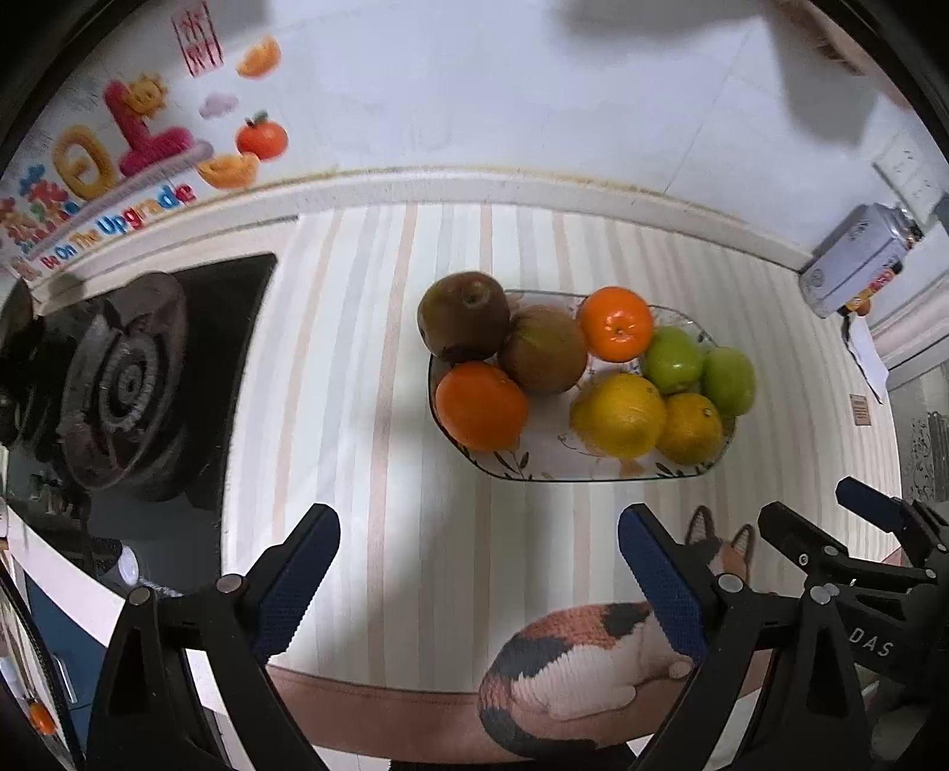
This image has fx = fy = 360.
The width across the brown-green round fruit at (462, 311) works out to 6.4 cm.
